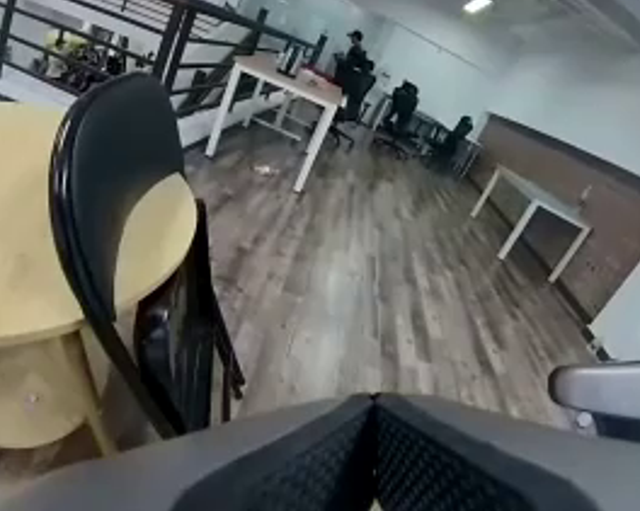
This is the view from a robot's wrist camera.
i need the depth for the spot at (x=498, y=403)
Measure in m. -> 1.592
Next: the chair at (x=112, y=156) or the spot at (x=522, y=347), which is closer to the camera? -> chair at (x=112, y=156)
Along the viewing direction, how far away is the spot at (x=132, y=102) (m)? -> 0.451
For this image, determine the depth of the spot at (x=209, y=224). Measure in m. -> 1.902
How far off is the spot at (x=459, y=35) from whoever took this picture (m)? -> 5.157
